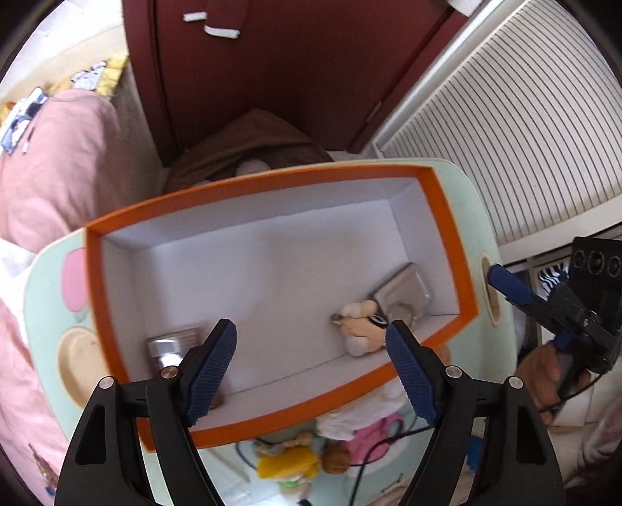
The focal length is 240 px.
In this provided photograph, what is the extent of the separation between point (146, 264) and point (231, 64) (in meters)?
0.558

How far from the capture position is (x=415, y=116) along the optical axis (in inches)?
25.49

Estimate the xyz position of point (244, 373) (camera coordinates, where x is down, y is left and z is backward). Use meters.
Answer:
(0.081, 0.046, -0.155)

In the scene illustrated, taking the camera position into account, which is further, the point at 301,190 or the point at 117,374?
the point at 301,190

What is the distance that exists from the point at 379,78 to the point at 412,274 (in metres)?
0.678

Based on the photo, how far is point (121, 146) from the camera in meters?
0.356

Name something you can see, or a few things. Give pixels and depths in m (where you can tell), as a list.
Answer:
- slatted panel (505, 136)
- silver case (405, 287): 0.184 m
- small dark carton (171, 346): 0.127 m
- orange box (448, 234): 0.172 m
- yellow toy (287, 463): 0.130 m
- dark red door (271, 70): 0.470 m

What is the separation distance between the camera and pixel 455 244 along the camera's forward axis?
166 mm

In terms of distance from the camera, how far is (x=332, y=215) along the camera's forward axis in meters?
0.201

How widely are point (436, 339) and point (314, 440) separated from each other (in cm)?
12.8

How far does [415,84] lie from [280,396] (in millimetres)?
854

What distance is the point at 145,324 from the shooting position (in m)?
0.138

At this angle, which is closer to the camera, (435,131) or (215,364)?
(215,364)

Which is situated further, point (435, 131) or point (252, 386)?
point (435, 131)

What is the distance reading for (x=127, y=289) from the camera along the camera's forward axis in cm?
12.3

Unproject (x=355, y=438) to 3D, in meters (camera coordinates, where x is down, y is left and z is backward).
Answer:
(0.159, -0.042, -0.168)

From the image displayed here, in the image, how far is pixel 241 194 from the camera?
13.1 centimetres

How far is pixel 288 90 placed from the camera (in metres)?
0.557
